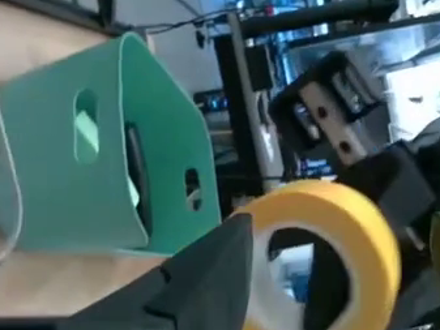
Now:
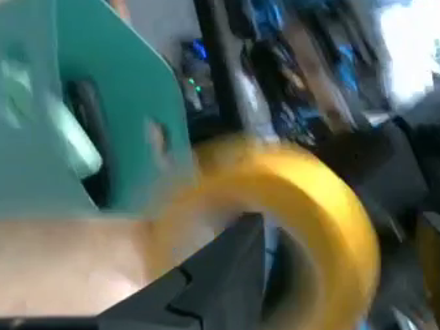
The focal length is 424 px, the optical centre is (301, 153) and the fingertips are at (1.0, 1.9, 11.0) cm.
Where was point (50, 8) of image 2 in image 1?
[117, 62]
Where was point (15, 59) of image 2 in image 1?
[86, 105]
